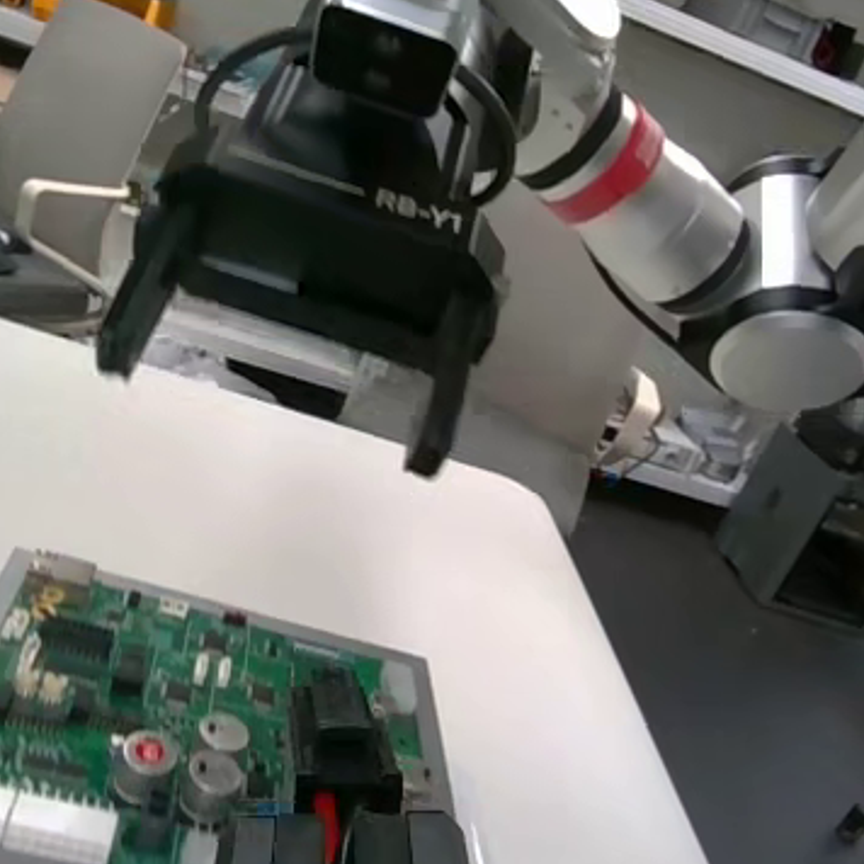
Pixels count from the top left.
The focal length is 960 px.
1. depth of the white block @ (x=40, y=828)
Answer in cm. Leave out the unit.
27.8
